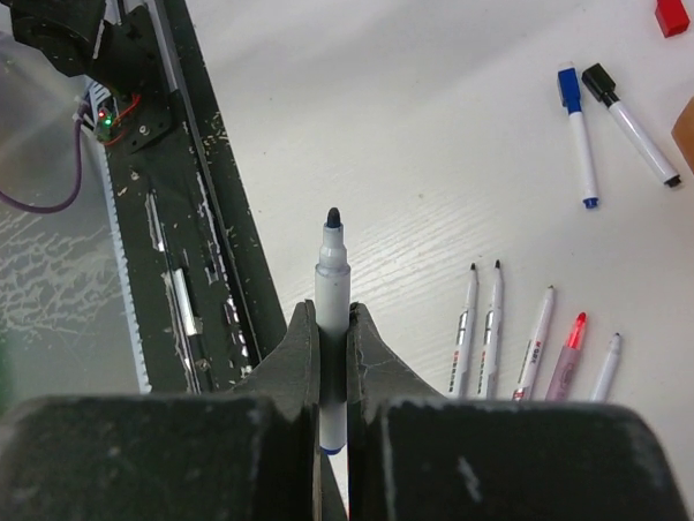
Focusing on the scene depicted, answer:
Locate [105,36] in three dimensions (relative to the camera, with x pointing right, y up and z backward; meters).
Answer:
(-0.250, 0.233, -0.459)

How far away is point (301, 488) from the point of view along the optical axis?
0.184 ft

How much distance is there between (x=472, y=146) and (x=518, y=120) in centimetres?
3.9

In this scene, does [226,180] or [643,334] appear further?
[226,180]

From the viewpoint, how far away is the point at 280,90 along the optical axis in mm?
449

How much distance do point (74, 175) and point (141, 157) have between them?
0.112 metres

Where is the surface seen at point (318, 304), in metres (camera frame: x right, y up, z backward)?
(-0.007, -0.011, -0.116)

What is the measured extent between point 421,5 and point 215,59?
0.763 feet

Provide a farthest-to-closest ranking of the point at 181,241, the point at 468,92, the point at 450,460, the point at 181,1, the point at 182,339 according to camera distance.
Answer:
1. the point at 181,1
2. the point at 181,241
3. the point at 182,339
4. the point at 468,92
5. the point at 450,460

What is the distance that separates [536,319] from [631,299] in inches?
2.37

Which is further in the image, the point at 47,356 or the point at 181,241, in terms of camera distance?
the point at 47,356

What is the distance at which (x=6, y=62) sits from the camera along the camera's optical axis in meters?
0.661

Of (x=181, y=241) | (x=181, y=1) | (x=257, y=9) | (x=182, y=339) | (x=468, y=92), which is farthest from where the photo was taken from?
(x=181, y=1)

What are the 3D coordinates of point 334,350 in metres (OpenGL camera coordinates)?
(-0.003, -0.020, -0.101)

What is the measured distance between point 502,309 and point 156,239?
1.131ft

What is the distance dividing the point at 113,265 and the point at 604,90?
482mm

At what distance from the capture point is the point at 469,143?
1.184ft

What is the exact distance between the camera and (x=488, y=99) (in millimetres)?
363

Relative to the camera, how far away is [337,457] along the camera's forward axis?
4.24 inches

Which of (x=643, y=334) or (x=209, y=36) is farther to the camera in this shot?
(x=209, y=36)

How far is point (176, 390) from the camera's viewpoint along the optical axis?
1.361ft

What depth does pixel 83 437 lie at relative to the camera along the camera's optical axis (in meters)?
0.033

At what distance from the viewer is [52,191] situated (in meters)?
0.553
